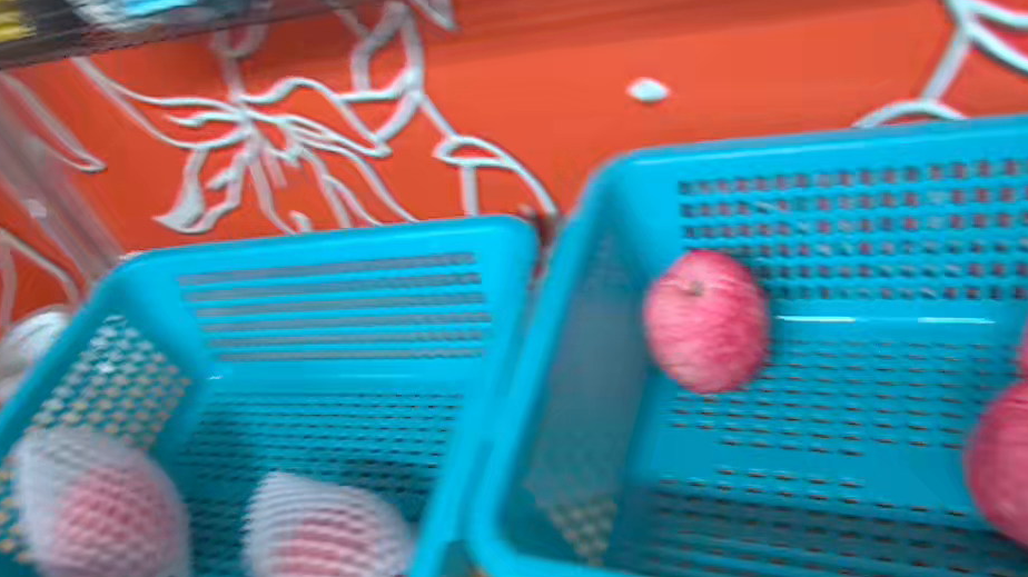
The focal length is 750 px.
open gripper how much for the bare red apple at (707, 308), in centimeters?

approx. 6.7 cm

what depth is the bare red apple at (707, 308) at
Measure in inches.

approx. 16.2 in

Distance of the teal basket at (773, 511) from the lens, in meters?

approx. 0.386 m

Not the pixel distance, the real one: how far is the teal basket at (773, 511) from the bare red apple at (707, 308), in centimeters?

approx. 10.6 cm

